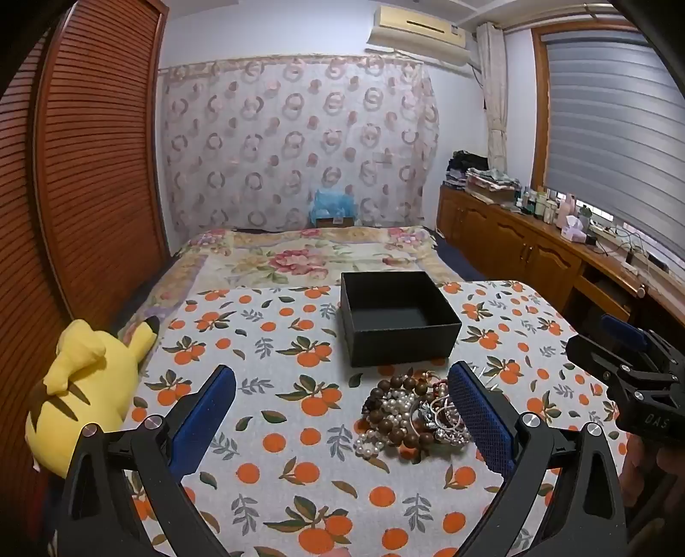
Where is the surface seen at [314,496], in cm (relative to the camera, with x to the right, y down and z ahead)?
(-2.3, 16.8, 16.7)

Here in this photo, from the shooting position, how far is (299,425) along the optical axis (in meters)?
0.229

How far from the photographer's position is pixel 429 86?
164.5 centimetres

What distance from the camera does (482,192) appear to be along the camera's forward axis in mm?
1638

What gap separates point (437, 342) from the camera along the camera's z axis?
0.945ft

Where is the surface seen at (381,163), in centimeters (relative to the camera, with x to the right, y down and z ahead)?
(32.0, -105.3, 198.0)

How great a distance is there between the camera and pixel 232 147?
67.26 inches

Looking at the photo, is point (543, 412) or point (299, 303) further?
point (299, 303)

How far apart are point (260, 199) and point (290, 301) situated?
1.840 m

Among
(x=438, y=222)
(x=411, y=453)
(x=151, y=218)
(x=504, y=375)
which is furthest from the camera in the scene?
(x=438, y=222)

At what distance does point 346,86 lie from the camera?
1.615 metres

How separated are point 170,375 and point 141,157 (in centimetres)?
110.3

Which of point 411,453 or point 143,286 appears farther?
point 143,286

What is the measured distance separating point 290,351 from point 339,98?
81.97 inches

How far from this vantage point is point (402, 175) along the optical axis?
2029 mm

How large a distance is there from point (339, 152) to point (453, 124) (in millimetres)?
1081

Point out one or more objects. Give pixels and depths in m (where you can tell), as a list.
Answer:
- yellow plush toy (90, 386)
- slatted wooden wardrobe (94, 172)
- floral cover (300, 257): 1.228 m
- black box (403, 343): 0.281 m
- orange-print tablecloth (300, 433): 0.221 m

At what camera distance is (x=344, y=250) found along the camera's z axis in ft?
4.322
